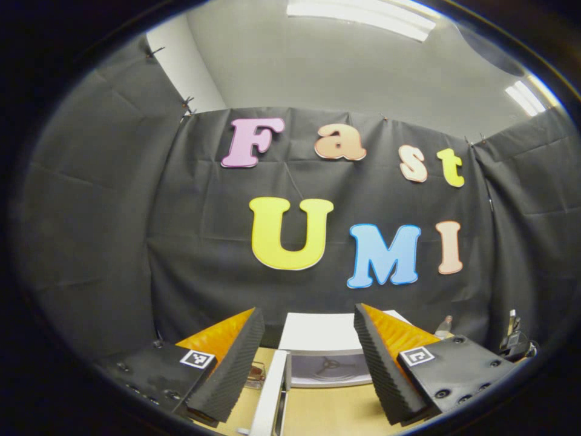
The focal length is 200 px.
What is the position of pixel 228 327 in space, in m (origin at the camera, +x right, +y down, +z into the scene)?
(-0.046, 0.087, 0.111)

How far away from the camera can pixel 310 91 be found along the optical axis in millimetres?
1894

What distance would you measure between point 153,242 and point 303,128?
101.5 centimetres

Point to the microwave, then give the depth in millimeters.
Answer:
(327, 348), 393 millimeters

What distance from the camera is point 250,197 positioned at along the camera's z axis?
0.843 m

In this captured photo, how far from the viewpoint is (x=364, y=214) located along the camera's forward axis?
0.812 m

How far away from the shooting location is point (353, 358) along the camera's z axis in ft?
1.711

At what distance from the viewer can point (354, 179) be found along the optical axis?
860mm

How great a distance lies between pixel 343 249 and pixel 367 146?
62.4 centimetres

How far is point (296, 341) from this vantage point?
44.1cm

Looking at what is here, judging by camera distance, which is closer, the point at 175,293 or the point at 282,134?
the point at 175,293

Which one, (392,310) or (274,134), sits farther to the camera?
(274,134)

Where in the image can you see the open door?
(270, 393)

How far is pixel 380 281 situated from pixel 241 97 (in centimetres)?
280.4

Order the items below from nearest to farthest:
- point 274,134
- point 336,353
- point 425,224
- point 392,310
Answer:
point 336,353 < point 392,310 < point 425,224 < point 274,134

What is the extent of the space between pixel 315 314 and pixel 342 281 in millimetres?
198

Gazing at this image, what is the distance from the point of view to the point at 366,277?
0.744 m

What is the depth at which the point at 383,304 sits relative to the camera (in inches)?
28.00

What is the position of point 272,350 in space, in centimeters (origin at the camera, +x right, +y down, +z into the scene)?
(-9.9, 67.7, 67.9)
